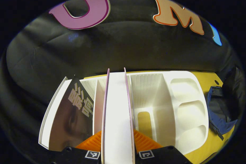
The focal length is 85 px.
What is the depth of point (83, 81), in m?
0.194
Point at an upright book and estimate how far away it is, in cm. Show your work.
Location: (117, 121)
Endpoints: (102, 119), (133, 119)
Apparent span = 133 - 102 = 31 px
Actual span ~ 4.3 cm
Distance from the camera = focal length * actual span / apparent span = 85 * 4.3 / 31 = 11.8 cm
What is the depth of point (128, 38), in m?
0.246
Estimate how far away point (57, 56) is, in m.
0.276
